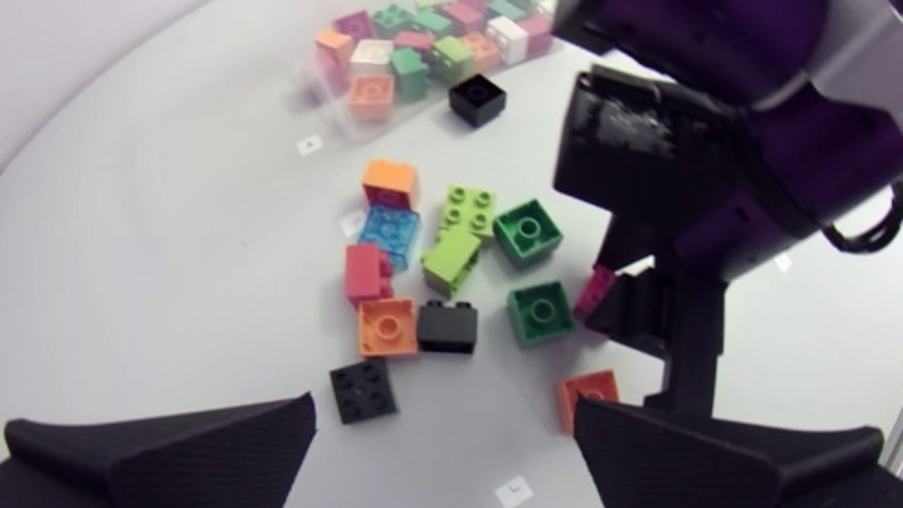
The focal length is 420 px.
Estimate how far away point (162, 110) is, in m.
0.33
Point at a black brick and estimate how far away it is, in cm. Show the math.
Pixel: (364, 389)
Edge pixels: (334, 397), (390, 384)
Span in pixels = √((390 - 334)² + (397 - 384)²) = 57 px
Actual span ≈ 3.2 cm
Distance from the camera = focal length · actual span / span in pixels = 420 · 3.2 / 57 = 23.6 cm
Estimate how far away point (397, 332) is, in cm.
22.8
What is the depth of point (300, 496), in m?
0.22
